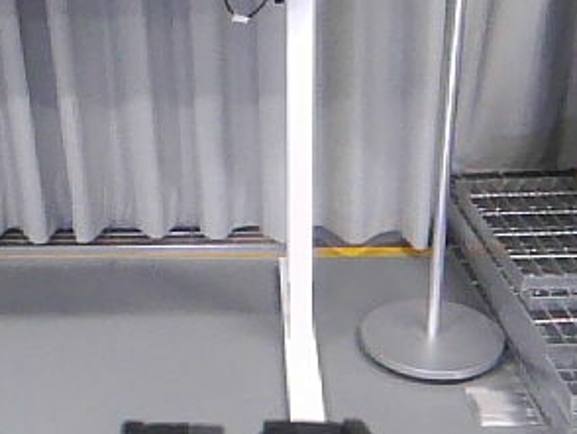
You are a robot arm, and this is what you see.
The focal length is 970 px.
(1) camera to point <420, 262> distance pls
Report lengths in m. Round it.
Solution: 2.2 meters.
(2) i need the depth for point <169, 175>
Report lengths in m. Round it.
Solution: 2.2 meters.
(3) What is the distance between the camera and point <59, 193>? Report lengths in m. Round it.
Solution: 2.2 meters.
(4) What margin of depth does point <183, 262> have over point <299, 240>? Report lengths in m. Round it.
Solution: 0.5 meters.
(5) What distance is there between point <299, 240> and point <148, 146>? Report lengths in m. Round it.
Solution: 0.6 meters.
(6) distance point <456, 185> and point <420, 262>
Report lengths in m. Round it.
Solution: 0.2 meters.
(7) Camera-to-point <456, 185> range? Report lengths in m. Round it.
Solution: 2.2 meters.
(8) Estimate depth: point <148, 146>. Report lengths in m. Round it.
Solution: 2.2 meters.
